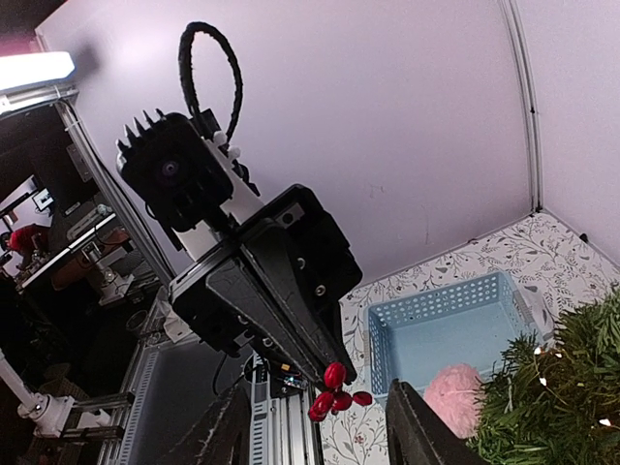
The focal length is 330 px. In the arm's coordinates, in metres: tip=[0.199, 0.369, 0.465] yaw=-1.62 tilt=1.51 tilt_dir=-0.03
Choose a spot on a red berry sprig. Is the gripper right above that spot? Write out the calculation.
Red berry sprig: at (334, 401)
Going straight down, the gripper lands at: (328, 415)
Offset right in the image ≈ -0.001 m
Offset up in the image ≈ 0.012 m
Image right, in the arm's axes = (cos(yaw), sin(yaw)) = (cos(-1.62), sin(-1.62)) = (-0.049, -0.999)
Image up, in the arm's axes = (-sin(yaw), cos(yaw)) = (0.999, -0.049)
Move = offset right * image right + offset up * image up = -0.001 * (-0.049, -0.999) + 0.012 * (0.999, -0.049) = (0.012, 0.000) m
Goal = tip + move = (0.199, 0.369) + (0.012, 0.000) = (0.211, 0.369) m
Length of the move = sqrt(0.012^2 + 0.000^2) = 0.012 m
Lined up (within 0.02 m)? 0.012 < 0.02, so yes
